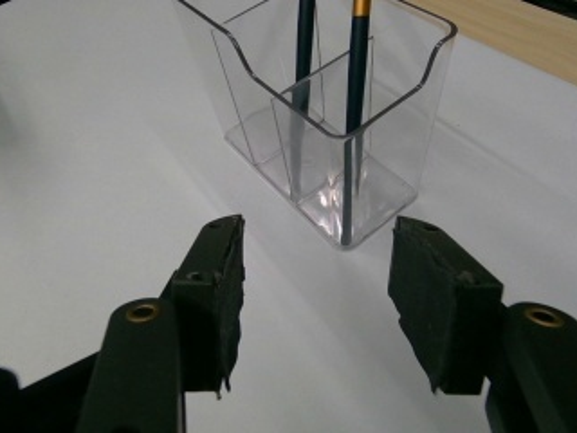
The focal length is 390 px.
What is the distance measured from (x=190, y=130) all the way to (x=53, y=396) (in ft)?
0.787

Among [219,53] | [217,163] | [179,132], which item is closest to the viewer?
[219,53]

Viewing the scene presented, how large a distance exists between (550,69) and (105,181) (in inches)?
13.36

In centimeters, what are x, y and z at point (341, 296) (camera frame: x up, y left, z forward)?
(-4.0, -2.7, 19.7)

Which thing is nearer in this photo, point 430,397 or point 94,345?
point 430,397

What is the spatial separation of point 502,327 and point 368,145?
93 millimetres

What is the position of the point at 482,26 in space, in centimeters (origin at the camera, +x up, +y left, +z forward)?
(16.6, -16.8, 34.3)

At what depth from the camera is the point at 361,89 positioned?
0.183 meters

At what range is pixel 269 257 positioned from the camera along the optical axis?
0.706ft

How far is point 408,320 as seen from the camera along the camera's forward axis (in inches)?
3.59

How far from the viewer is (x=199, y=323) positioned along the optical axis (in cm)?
7.2

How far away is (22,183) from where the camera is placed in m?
0.278

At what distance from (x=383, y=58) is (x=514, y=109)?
120 millimetres

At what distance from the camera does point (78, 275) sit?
0.746 feet

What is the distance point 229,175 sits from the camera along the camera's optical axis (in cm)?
25.2

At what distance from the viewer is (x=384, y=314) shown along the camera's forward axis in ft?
0.621

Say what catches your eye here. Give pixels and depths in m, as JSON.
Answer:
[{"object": "holder", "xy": [321, 134], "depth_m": 0.144}]

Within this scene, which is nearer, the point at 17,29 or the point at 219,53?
the point at 219,53
